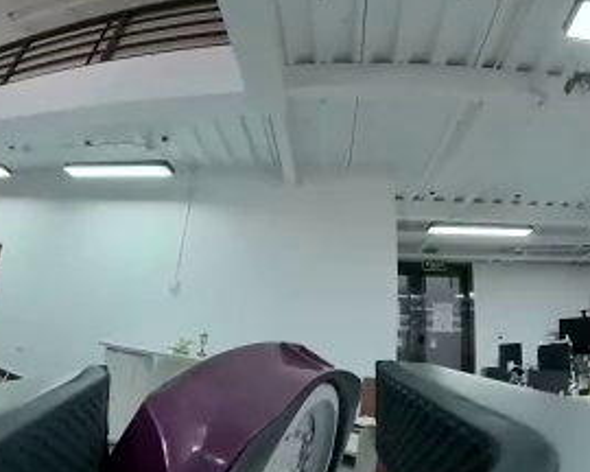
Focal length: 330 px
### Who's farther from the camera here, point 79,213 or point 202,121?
point 79,213

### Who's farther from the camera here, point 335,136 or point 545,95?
point 335,136

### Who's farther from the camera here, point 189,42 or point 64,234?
point 64,234

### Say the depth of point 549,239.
4.34 m or so.

